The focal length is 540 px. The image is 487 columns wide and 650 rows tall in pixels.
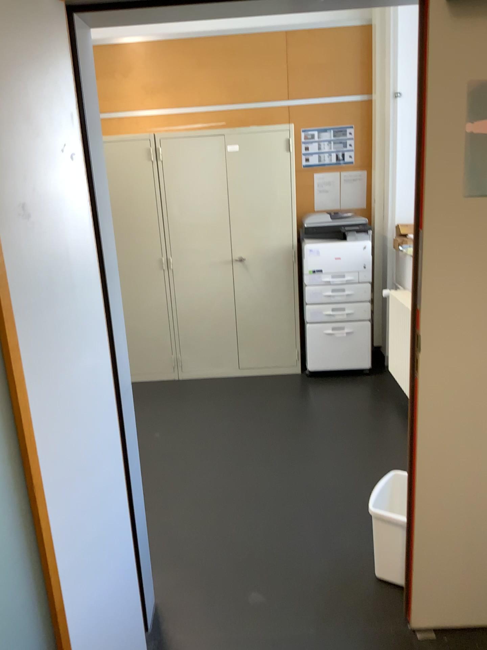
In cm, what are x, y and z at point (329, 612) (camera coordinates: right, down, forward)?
(32, 106, 196)

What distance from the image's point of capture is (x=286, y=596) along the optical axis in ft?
6.70

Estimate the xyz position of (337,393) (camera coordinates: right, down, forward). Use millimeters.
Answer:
(691, 551, 3947)

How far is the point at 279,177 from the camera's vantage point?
398 cm

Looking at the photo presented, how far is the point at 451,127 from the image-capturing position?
1442 millimetres

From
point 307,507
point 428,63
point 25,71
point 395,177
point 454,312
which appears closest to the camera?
point 25,71

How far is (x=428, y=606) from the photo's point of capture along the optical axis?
70.7 inches

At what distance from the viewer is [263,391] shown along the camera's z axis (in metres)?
4.07

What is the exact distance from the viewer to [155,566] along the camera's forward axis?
2.23 meters

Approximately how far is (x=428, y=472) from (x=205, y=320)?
9.02 ft

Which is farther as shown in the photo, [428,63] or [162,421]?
[162,421]

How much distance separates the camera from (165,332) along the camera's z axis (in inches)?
169

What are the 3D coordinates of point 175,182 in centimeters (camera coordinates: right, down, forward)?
(-50, -100, 401)

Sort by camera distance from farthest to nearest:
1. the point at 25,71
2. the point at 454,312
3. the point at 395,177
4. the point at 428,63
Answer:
1. the point at 395,177
2. the point at 454,312
3. the point at 428,63
4. the point at 25,71

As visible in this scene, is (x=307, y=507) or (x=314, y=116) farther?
(x=314, y=116)

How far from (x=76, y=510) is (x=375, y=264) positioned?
10.5 feet

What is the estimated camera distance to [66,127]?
1361 mm

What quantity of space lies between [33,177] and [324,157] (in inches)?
138

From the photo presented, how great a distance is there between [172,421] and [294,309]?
1.30m

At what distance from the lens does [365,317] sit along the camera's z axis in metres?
4.11

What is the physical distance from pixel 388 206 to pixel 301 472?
7.45 feet

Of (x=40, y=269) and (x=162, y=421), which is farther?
(x=162, y=421)

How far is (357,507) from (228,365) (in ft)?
6.43
